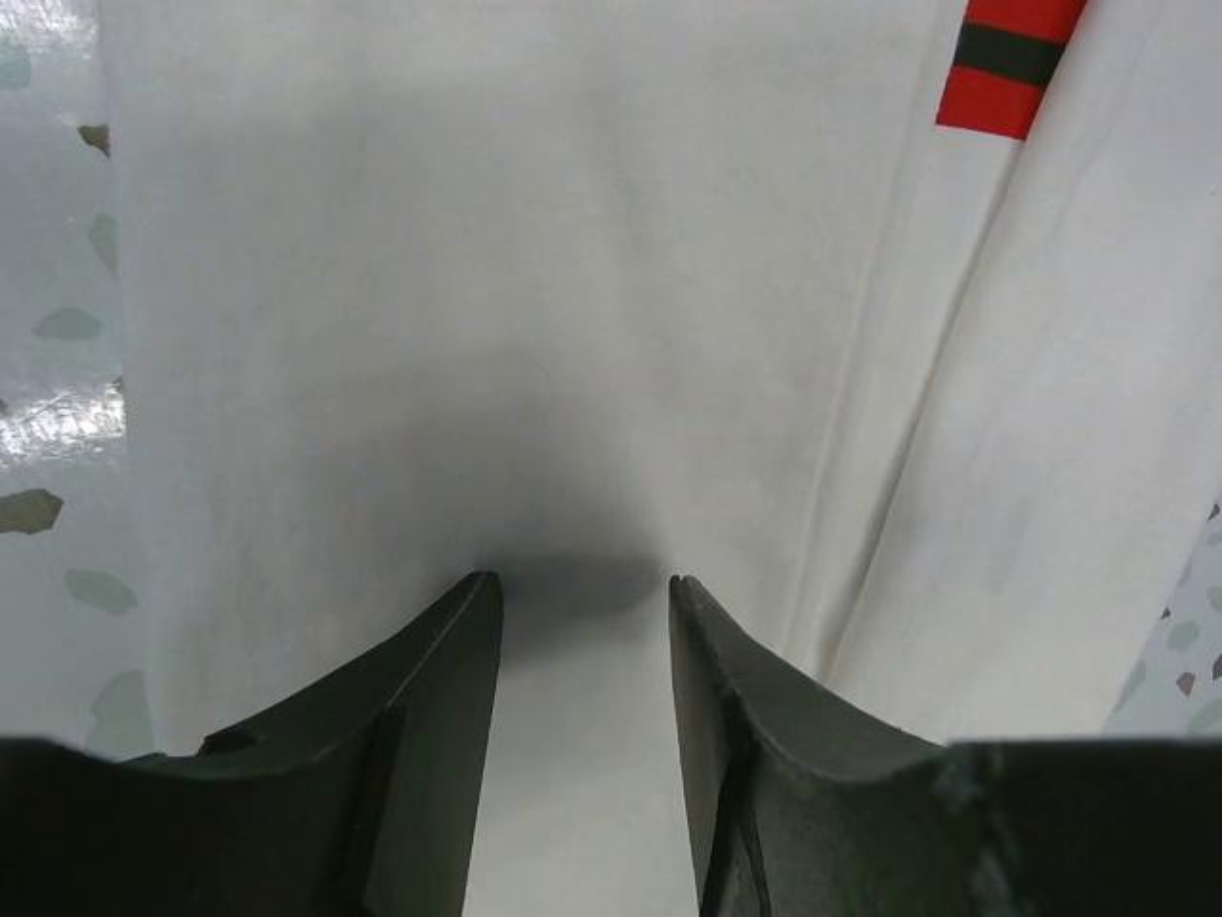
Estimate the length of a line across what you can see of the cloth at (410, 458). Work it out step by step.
Real size ≈ 13.7 cm
Endpoints: (132, 458), (837, 458)
Apparent size = 837 − 132 = 705 px
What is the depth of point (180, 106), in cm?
10.4
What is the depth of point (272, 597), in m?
0.138
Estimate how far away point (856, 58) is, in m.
0.132
